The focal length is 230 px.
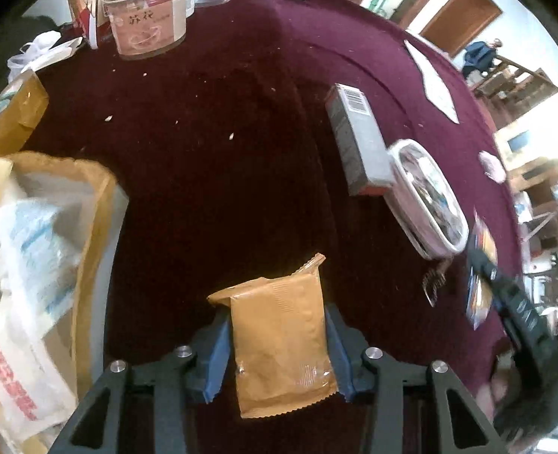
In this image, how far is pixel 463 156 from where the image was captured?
0.240m

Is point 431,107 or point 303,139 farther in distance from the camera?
point 431,107

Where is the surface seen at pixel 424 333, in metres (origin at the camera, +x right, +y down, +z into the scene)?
(0.124, 0.087, 0.151)

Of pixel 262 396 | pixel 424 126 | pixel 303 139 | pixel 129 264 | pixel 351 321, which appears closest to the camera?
pixel 262 396

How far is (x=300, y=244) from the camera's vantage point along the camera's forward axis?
0.477ft

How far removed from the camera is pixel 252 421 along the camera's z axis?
0.107 m

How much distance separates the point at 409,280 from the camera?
0.524ft

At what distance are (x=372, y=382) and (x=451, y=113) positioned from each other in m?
0.407

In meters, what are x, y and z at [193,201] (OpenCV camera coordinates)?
(-0.054, -0.017, 0.137)

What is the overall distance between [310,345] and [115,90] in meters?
0.254

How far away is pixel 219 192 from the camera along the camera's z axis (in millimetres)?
142

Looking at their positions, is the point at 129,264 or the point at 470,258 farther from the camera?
the point at 470,258

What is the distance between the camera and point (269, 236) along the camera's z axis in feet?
0.467

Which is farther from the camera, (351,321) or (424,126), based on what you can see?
(424,126)

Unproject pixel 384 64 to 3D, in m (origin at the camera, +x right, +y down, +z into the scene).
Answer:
(0.152, -0.241, 0.251)

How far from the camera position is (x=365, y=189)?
0.150 meters

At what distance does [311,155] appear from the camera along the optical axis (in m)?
0.166

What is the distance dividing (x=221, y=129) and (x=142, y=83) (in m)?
0.101

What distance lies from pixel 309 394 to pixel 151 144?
183 mm

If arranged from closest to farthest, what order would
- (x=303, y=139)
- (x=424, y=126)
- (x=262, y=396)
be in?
(x=262, y=396) < (x=303, y=139) < (x=424, y=126)

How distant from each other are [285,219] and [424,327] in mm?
147

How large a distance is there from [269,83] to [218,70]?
50mm

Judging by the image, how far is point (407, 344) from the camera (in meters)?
0.145
